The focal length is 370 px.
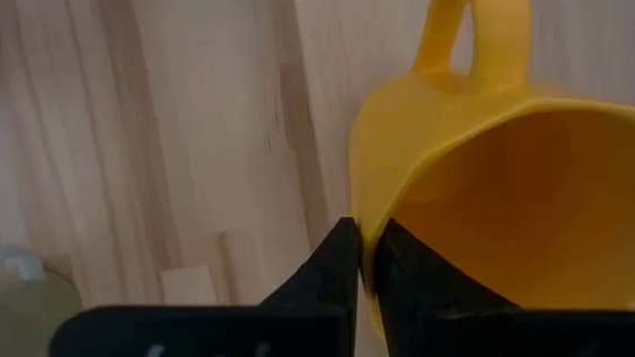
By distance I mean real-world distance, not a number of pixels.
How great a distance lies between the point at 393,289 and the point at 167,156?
0.933 ft

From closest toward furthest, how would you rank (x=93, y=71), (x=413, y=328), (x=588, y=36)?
(x=413, y=328)
(x=93, y=71)
(x=588, y=36)

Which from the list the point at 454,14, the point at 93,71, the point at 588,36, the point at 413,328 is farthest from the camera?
the point at 588,36

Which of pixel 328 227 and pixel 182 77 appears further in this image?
pixel 328 227

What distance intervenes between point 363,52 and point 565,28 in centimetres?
20.5

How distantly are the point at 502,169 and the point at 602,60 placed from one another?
1.025ft

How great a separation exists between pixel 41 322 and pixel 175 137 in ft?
0.64

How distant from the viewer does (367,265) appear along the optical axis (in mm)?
96

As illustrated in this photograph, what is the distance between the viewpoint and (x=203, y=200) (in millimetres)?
330

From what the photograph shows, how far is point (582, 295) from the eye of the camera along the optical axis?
0.384 ft

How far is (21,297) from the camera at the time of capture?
322 millimetres

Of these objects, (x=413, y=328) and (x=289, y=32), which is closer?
(x=413, y=328)

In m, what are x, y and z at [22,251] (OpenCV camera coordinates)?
(-0.246, 0.061, 0.320)

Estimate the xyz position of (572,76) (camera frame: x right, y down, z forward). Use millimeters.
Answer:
(255, -102, 350)

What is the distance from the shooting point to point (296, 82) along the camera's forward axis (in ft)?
1.07

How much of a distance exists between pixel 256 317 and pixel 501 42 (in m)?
0.09

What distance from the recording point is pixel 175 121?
319 millimetres

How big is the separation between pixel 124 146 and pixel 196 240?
100mm

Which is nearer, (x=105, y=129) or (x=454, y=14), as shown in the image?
(x=454, y=14)

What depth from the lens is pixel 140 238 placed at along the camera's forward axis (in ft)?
1.08

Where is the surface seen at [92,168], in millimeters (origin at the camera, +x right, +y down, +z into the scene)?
(-188, -8, 317)

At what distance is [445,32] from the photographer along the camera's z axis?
0.410ft

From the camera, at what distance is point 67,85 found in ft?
1.01
